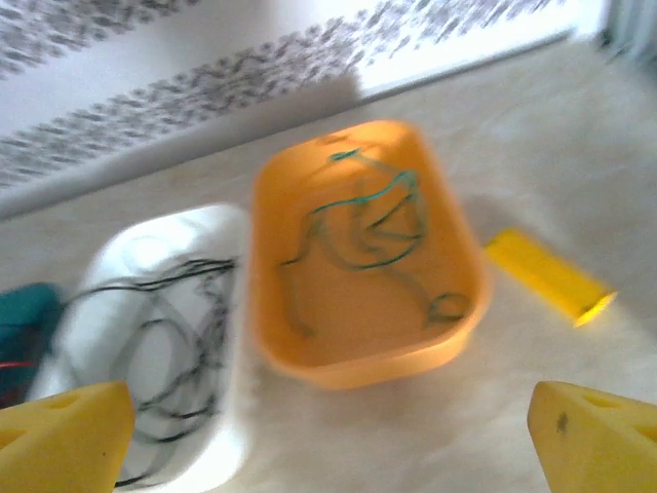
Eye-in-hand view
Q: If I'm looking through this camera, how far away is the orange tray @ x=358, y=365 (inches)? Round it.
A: 10 in
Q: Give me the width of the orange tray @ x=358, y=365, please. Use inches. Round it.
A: 7 in
